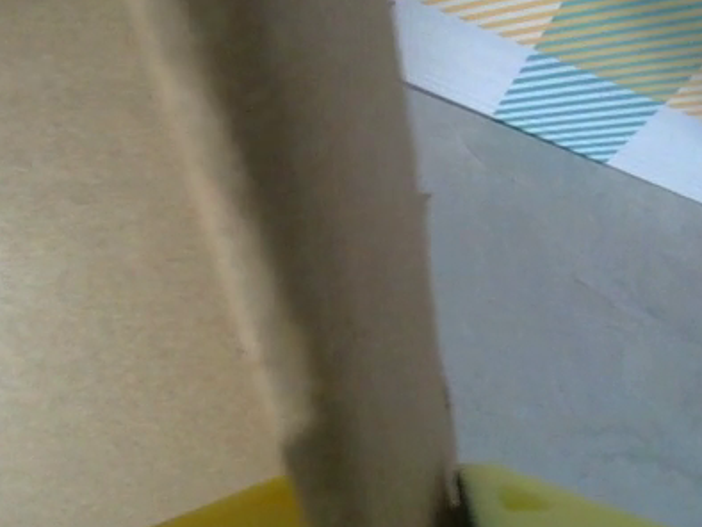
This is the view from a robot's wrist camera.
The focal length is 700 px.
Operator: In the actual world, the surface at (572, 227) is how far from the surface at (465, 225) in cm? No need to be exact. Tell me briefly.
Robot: I'd say 8 centimeters.
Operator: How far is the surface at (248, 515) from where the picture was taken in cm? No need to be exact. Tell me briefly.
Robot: Roughly 8 centimeters from the viewpoint.
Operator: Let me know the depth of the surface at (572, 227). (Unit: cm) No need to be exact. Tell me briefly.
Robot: I'd say 47 centimeters.
